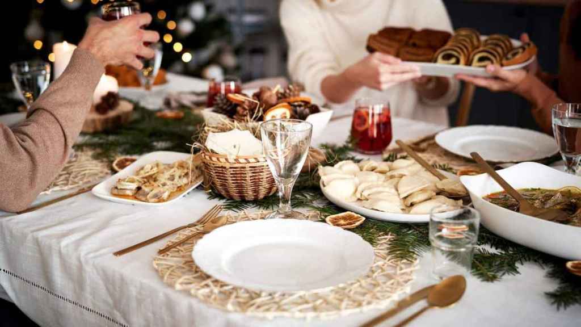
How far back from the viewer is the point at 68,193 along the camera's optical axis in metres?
1.17

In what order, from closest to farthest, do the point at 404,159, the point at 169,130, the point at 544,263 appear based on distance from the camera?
the point at 544,263 < the point at 404,159 < the point at 169,130

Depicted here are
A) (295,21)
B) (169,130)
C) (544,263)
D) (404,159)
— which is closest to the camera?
(544,263)

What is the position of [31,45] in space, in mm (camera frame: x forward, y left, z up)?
(3594, 1622, 741)

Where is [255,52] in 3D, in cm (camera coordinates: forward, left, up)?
(547, 33, 106)

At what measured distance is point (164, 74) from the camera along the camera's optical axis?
223cm

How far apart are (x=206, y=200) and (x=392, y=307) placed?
50cm

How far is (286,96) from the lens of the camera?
138 centimetres

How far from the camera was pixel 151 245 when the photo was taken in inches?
36.2

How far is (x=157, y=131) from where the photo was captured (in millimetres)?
1612

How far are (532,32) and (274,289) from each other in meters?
3.15

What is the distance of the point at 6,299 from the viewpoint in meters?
1.11

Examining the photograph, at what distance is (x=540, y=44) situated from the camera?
10.9ft

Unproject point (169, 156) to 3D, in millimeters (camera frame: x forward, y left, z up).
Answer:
(1325, 280, 16)

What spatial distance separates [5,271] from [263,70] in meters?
4.87

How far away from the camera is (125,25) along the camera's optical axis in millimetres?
1228

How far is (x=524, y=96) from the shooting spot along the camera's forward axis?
170 cm

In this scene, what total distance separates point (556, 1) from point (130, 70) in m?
2.40

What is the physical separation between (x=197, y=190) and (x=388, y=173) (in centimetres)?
39

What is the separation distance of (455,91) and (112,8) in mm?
1478

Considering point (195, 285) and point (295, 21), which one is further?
point (295, 21)

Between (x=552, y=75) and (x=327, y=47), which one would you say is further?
(x=327, y=47)

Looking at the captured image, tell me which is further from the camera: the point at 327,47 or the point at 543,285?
the point at 327,47
